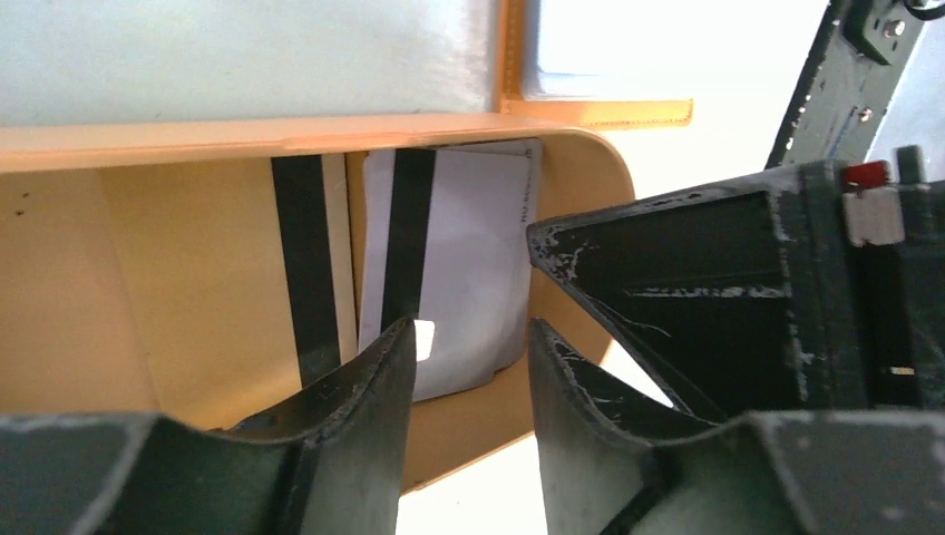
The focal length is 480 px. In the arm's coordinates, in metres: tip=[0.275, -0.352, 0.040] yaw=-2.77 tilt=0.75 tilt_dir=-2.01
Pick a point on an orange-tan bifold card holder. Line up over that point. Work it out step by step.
Orange-tan bifold card holder: pixel (615, 114)
Going straight down, the gripper lands at: (450, 311)
Offset right in the picture ≈ 0.080 m
Offset up in the picture ≈ 0.058 m
Picture right, in the arm's axes = (cos(yaw), sin(yaw)) = (cos(-2.77), sin(-2.77)) = (-0.932, -0.363)
Picture up, in the arm's axes = (-sin(yaw), cos(yaw)) = (0.363, -0.932)
Move = offset right × picture right + offset up × picture up = 0.080 × (-0.932, -0.363) + 0.058 × (0.363, -0.932) = (-0.054, -0.083) m
Goal = tip + move = (0.275, -0.352) + (-0.054, -0.083) = (0.221, -0.435) m
Distance to move = √((-0.054)² + (-0.083)²) = 0.099 m
Lined up before moving (within 0.02 m)? 0.099 ≥ 0.02, so no
